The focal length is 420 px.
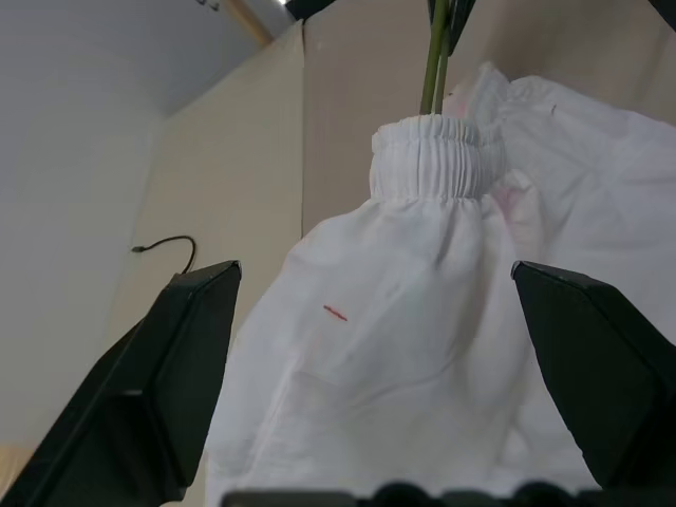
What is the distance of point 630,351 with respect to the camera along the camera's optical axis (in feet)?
0.213

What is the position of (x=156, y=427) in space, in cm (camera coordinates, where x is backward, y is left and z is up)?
(-6.1, 2.6, -2.5)

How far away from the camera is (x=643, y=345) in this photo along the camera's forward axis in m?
0.065

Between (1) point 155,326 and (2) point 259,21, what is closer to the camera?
(1) point 155,326

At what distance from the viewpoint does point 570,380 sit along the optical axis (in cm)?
8.0

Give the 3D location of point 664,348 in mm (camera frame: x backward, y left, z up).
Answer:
(-65, -52, -15)

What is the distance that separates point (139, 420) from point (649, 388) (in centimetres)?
7.5

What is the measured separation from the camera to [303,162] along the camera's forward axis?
542mm

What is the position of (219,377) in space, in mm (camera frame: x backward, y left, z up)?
(-83, 23, -25)

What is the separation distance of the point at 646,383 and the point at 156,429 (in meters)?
0.074

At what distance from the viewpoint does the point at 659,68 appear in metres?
0.330

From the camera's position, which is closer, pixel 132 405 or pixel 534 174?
pixel 132 405

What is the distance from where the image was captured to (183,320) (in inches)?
2.70

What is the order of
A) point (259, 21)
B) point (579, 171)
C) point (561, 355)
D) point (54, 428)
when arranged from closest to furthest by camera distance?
point (54, 428)
point (561, 355)
point (579, 171)
point (259, 21)

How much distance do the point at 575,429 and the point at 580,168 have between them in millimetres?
306

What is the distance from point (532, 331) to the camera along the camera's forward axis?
0.316ft

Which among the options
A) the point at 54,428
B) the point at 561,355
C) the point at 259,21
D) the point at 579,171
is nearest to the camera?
the point at 54,428

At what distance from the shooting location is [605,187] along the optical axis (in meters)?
0.311

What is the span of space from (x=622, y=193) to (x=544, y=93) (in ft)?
0.389

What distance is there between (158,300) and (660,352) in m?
0.083

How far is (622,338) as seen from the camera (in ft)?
0.220
